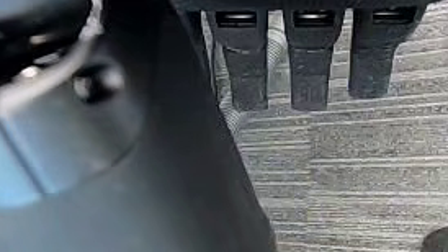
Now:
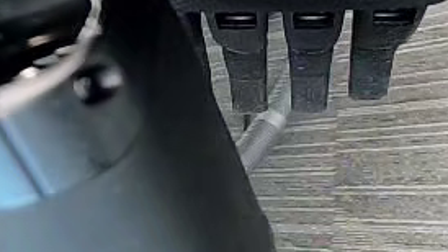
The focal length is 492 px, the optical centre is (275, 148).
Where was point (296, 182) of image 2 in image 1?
[270, 156]
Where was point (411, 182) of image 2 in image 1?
[385, 154]
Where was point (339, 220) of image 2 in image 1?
[313, 193]
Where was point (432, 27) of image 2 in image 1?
out of view
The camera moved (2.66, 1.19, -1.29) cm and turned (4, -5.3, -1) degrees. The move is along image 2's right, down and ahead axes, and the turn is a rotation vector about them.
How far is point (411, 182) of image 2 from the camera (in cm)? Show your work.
Same point in image 1: (385, 154)
Lens distortion: small
Corrected for the turn = (385, 154) rotated by (-4, 5.3, 1) degrees = (434, 191)
Shift in x = 434 - 411 = 23 px
Pixels from centre = 434 - 275 = 159 px
Depth = (focal length * move right - pixels from centre * move ahead) / shift = (492 * 2.66 - 159 * (-1.29)) / 23 = (1308.72 - (-205.11)) / 23 = 1513.83 / 23 = 65.8 cm
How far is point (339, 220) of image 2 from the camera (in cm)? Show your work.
Same point in image 1: (313, 193)
Lens distortion: small
Corrected for the turn = (313, 193) rotated by (-4, 5.3, 1) degrees = (359, 230)
Shift in x = 359 - 339 = 20 px
Pixels from centre = 359 - 275 = 84 px
Depth = (focal length * move right - pixels from centre * move ahead) / shift = (492 * 2.66 - 84 * (-1.29)) / 20 = (1308.72 - (-108.36)) / 20 = 1417.08 / 20 = 70.9 cm
